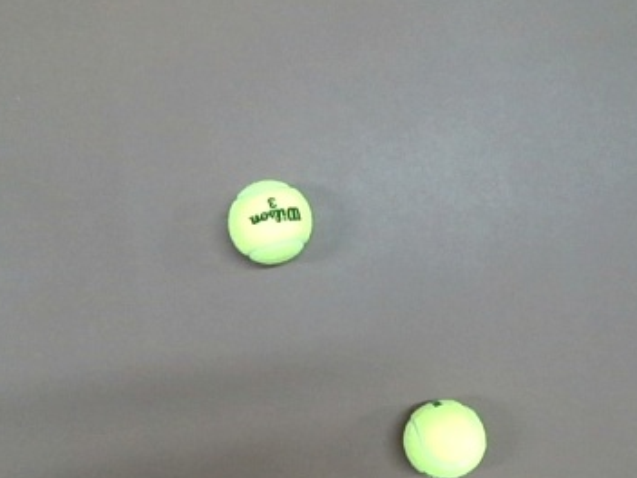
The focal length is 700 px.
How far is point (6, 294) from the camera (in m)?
0.62
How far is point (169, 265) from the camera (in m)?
0.62
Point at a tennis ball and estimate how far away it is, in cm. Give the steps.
Position in the image: (270, 219)
Edges: (241, 193), (299, 252)
Apparent size = √((299 − 241)² + (252 − 193)²) = 83 px
Actual size ≈ 6.6 cm
Distance from the camera = focal length × actual size / apparent size = 700 × 6.6 / 83 = 55.7 cm
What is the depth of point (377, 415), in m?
0.63
